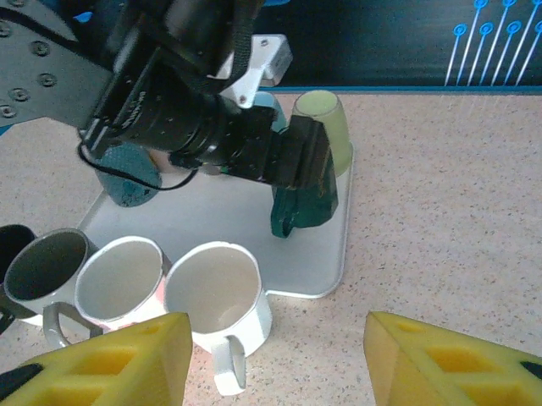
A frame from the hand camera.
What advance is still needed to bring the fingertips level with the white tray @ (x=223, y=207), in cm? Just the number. 35.1
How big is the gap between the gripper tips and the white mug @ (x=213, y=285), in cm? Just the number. 25.0
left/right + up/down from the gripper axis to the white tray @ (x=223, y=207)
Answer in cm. left 7.2, down 13.7
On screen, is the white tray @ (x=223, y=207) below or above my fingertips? above
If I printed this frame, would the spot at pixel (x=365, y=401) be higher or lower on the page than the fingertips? lower
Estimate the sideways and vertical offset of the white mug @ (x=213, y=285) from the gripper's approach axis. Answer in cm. left 6.1, down 14.6
